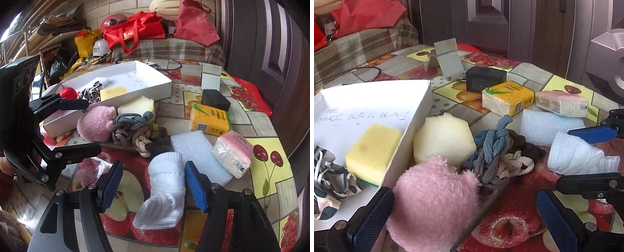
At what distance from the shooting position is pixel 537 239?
10.7 centimetres

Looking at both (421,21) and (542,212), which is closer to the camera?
(542,212)

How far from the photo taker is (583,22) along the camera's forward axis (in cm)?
40.2

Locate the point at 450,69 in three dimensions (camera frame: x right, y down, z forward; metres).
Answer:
(-0.039, -0.121, 0.351)

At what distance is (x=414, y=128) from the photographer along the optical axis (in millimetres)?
174

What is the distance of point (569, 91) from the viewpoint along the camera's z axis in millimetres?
301

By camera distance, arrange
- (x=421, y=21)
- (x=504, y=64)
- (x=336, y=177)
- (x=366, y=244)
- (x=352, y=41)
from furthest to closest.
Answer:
1. (x=421, y=21)
2. (x=352, y=41)
3. (x=504, y=64)
4. (x=336, y=177)
5. (x=366, y=244)

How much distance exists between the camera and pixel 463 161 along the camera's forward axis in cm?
15.4

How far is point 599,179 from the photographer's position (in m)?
0.093

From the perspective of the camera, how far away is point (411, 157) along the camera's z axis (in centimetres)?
16.7

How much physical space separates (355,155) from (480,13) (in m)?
0.760

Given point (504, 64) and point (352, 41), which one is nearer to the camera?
point (504, 64)

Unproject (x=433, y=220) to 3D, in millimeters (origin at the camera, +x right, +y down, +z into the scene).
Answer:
(-21, 56, 91)

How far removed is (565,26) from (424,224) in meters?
0.529

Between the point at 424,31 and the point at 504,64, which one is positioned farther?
the point at 424,31

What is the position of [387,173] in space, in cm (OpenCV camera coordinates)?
(-6.1, 3.5, 11.5)

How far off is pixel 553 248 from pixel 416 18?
34.32 inches

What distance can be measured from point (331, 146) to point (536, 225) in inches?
10.43

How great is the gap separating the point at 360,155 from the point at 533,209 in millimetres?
159

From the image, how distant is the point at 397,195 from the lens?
101 millimetres

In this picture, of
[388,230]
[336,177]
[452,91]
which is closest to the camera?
[388,230]

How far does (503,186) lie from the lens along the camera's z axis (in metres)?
0.150

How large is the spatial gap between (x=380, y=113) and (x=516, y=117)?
0.202 m
